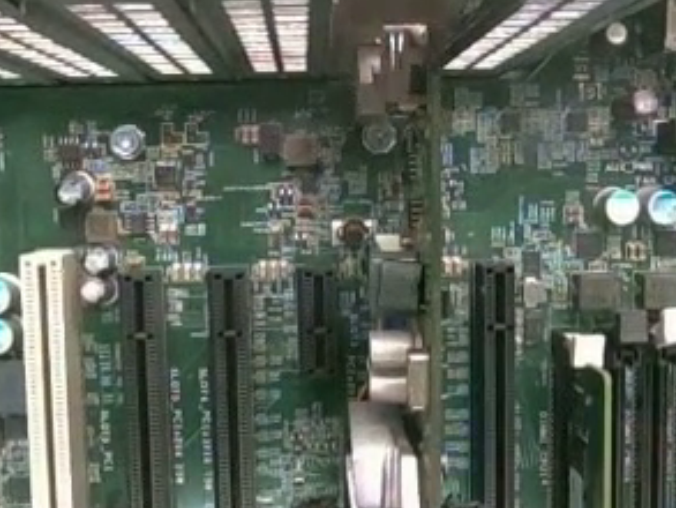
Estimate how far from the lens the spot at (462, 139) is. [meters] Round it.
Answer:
0.21 metres
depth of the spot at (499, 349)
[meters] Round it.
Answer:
0.21 metres
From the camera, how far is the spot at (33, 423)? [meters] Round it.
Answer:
0.20 metres
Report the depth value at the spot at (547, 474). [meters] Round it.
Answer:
0.22 metres
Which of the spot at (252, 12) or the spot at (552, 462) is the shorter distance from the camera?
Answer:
the spot at (252, 12)
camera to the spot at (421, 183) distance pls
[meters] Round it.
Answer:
0.21 metres
